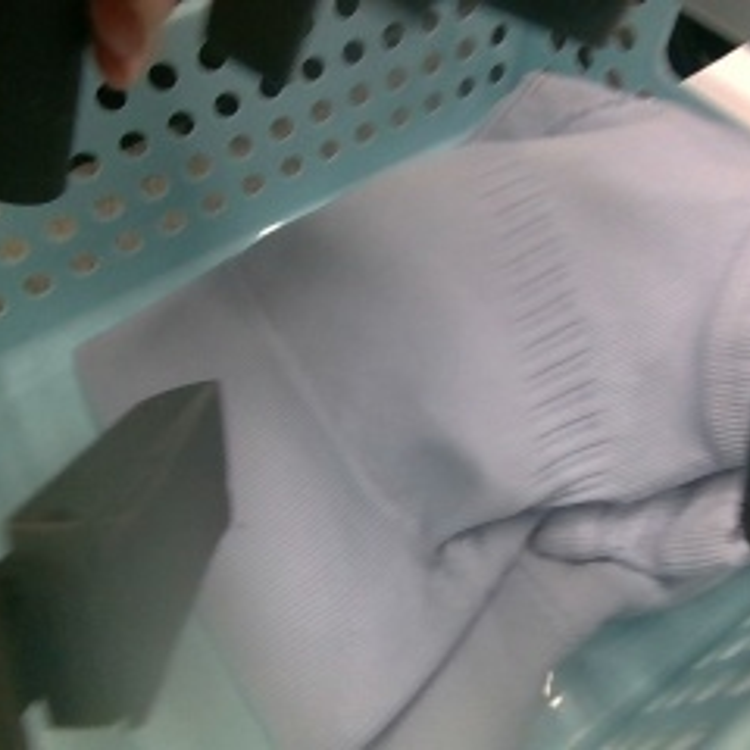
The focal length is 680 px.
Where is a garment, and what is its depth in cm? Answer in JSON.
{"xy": [489, 345], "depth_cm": 15.2}
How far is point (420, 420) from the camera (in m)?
0.153
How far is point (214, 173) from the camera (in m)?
0.217
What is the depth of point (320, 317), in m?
0.174
